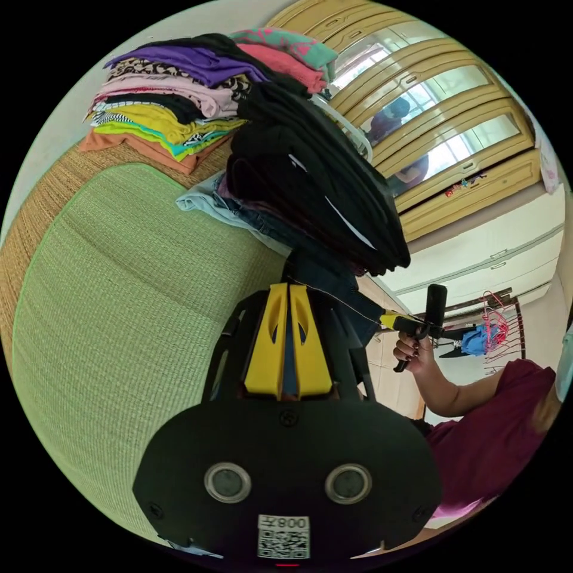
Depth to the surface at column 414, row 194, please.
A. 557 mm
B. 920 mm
B
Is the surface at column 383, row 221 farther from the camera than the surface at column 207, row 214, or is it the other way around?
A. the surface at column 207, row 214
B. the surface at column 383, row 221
A
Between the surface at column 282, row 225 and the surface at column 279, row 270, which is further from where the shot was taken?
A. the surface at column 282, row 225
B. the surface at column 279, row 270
B
